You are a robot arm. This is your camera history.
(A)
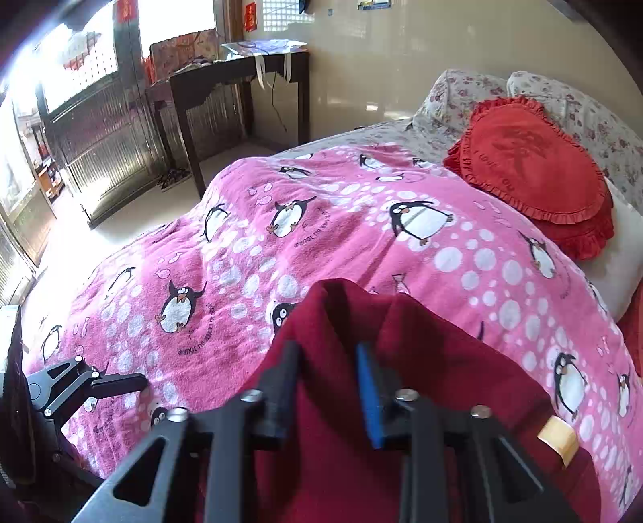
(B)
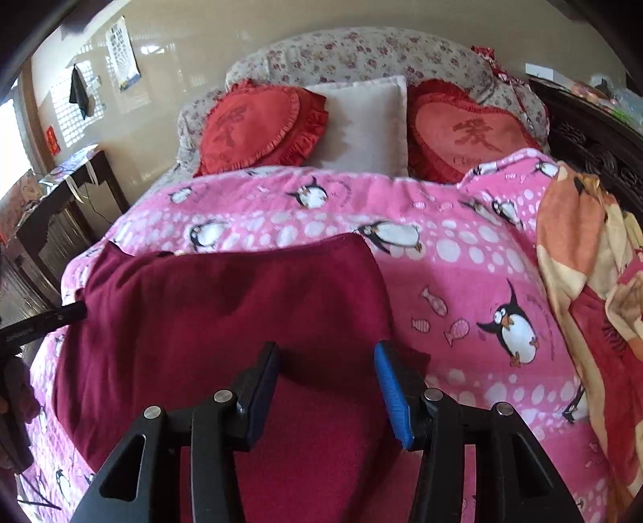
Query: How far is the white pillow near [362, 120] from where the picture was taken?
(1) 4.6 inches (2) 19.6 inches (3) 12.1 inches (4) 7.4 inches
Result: 2
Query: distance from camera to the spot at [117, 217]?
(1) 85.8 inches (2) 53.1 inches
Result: 2
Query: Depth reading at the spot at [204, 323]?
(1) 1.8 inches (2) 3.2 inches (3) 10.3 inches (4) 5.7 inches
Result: 4
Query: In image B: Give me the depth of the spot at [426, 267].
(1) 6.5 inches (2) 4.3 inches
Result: 1
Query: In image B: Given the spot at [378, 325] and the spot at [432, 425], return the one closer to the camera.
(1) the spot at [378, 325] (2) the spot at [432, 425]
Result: 2
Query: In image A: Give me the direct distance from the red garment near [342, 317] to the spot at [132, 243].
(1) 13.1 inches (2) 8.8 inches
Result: 1
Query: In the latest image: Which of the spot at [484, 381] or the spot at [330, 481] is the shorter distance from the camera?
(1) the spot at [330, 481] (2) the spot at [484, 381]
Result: 1
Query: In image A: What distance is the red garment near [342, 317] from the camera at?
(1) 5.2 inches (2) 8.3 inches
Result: 1
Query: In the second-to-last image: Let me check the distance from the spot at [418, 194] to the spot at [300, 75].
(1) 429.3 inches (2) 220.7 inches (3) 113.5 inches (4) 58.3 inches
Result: 4
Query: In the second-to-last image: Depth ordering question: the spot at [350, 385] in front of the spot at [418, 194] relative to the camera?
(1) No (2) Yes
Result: 2
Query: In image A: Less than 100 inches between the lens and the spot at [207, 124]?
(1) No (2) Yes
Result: 2
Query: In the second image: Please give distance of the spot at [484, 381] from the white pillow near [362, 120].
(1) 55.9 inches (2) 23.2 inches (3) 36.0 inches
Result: 2
